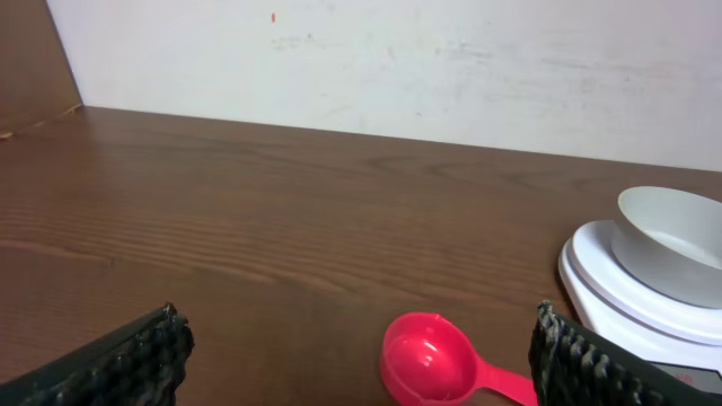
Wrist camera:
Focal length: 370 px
Centering the claw on the scoop seen at 434,370 means moving it 0.05m to the right and 0.14m down.
Lining my fingers up with the bowl seen at 668,232 takes a sideways move of 0.27m to the right.
Compared with the jaws, the scale seen at 668,331 is off to the right.
